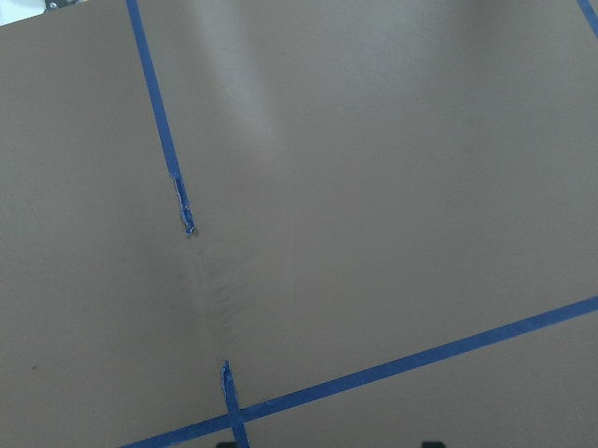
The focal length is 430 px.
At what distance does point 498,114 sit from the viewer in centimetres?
37.5

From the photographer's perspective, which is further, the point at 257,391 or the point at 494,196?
the point at 494,196

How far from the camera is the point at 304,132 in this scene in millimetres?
380

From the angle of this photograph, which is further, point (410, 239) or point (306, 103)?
point (306, 103)

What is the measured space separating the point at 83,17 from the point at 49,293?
26.4 cm

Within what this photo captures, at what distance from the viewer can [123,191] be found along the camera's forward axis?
37.4cm

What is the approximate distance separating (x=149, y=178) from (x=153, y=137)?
0.038 m

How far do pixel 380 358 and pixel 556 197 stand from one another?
0.196m

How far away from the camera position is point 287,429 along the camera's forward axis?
0.325m

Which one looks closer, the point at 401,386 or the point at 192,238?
the point at 401,386

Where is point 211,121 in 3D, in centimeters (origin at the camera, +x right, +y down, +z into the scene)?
(-7.8, -9.3, 38.6)

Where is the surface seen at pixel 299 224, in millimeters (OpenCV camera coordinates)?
(0, -2, 361)

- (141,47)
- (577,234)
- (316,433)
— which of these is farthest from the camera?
(141,47)

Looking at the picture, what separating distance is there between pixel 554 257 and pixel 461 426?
15.1 centimetres

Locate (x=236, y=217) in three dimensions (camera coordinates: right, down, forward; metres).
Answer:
(-0.052, -0.008, 0.364)

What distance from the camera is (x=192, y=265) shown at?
14.04 inches

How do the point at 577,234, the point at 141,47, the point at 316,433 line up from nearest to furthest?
the point at 316,433, the point at 577,234, the point at 141,47

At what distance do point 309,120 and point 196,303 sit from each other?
183 millimetres

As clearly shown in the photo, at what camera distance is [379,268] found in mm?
349

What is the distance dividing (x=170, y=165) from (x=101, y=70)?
12.0cm

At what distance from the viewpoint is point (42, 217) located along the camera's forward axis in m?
0.372

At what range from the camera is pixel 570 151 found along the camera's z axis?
1.195 feet

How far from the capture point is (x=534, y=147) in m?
0.367
